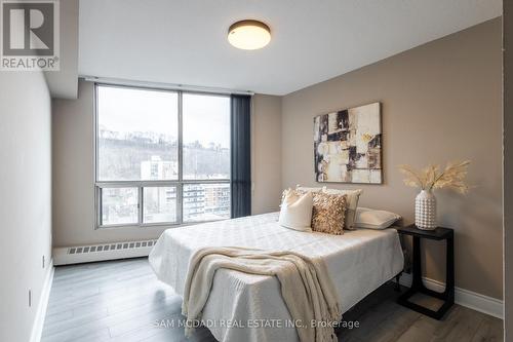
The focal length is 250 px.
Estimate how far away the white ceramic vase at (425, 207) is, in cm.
227.5
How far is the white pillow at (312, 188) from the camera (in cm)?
308.0
